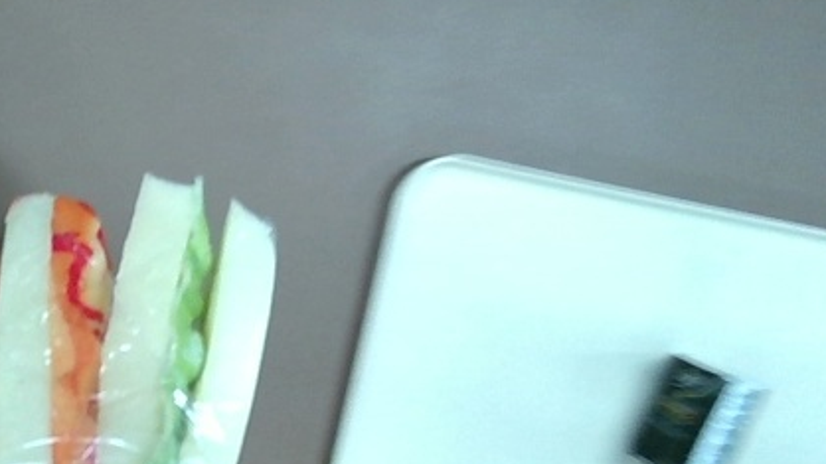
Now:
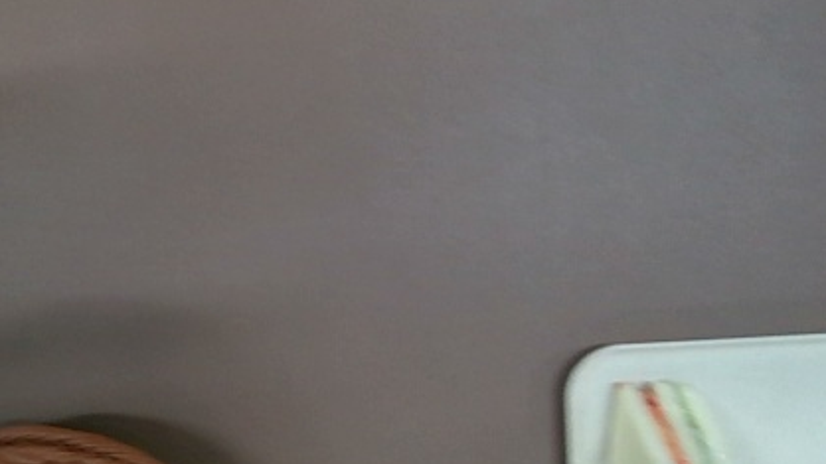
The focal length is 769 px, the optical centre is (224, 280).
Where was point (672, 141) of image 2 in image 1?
out of view
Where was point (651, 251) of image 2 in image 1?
[512, 67]
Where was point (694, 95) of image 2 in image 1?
out of view
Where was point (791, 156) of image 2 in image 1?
[664, 6]
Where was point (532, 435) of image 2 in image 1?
[346, 233]
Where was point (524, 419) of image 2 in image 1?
[343, 214]
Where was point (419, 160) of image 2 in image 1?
out of view
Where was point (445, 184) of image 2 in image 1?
out of view
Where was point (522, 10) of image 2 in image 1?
out of view
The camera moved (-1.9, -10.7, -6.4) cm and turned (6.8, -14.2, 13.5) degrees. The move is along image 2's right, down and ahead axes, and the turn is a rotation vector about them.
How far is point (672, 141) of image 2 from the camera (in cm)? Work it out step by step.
In image 1: out of view, so can't triangulate
Estimated depth ≈ 47.2 cm
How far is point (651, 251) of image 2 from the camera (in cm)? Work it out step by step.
In image 1: (512, 67)
Lens distortion: small
Corrected for the turn = (512, 67) rotated by (-6.8, 14.2, -13.5) degrees = (685, 52)
Parallax in y = 52 - 251 = -199 px
Pixels from centre = 52 - 280 = -228 px
Depth = (focal length × move down - pixels from centre × move ahead) / parallax = (769 × (-10.7) - (-228) × (-6.4)) / (-199) = (-8228.3 - 1459.2) / (-199) = -9687.5 / (-199) = 48.7 cm
